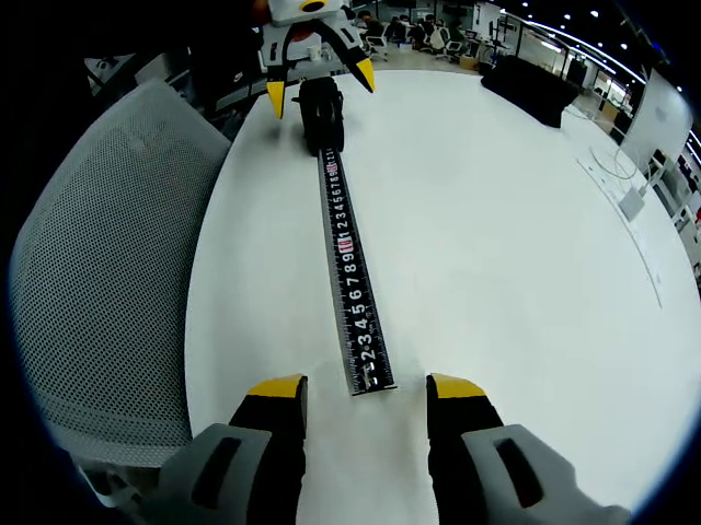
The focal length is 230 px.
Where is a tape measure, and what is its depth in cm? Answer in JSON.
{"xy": [366, 358], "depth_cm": 12.8}
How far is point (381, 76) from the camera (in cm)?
41.3
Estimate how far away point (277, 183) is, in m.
0.230
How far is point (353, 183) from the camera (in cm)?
21.8
